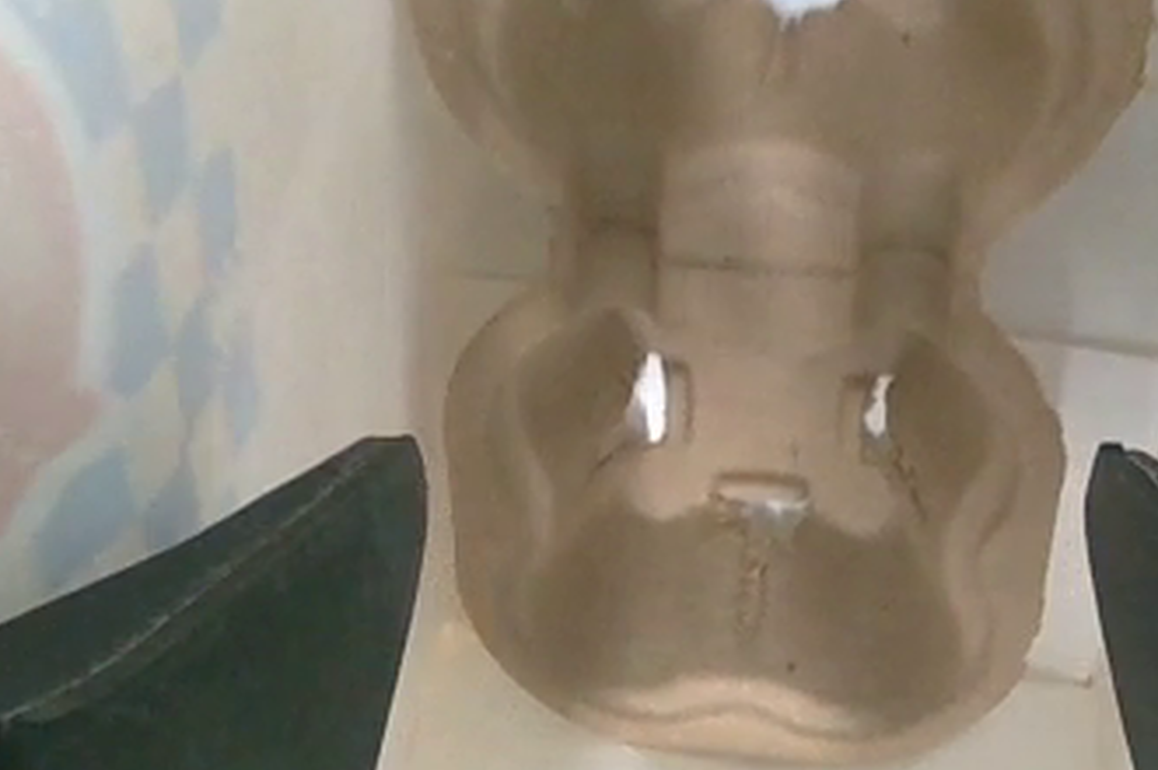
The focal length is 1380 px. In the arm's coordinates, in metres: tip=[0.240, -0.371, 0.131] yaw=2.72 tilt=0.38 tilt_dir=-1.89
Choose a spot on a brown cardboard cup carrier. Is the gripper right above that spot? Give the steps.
Brown cardboard cup carrier: at (764, 159)
Where the gripper would land: (780, 208)
Error right in the picture ≈ -0.003 m
Error up in the picture ≈ 0.006 m
Picture right, in the arm's axes = (cos(yaw), sin(yaw)) = (cos(2.72), sin(2.72)) = (-0.912, 0.409)
Picture up, in the arm's axes = (-sin(yaw), cos(yaw)) = (-0.409, -0.912)
Move = error right × picture right + error up × picture up = -0.003 × (-0.912, 0.409) + 0.006 × (-0.409, -0.912) = (0.000, -0.007) m
Target = tip + move = (0.240, -0.371) + (0.000, -0.007) = (0.240, -0.378) m
Distance to move = √(0.000² + (-0.007)²) = 0.007 m
Lined up (within 0.02 m)? 0.007 < 0.02, so yes
